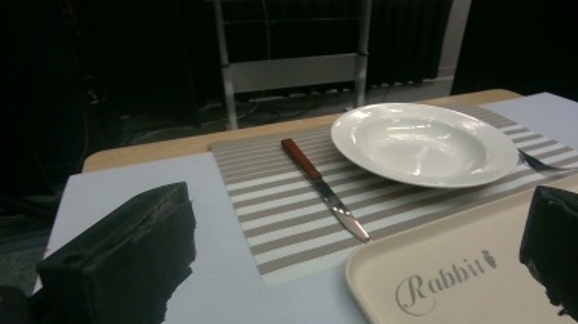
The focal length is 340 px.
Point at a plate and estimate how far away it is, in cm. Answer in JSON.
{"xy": [425, 145], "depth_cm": 43.9}
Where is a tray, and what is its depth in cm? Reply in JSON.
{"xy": [484, 323], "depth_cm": 22.8}
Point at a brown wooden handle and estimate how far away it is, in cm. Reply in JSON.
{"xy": [292, 151], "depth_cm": 41.1}
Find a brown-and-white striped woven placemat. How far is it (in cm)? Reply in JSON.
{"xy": [302, 243], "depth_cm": 29.3}
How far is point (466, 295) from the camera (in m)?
0.25
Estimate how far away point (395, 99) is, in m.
2.39
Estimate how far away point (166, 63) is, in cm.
151.7
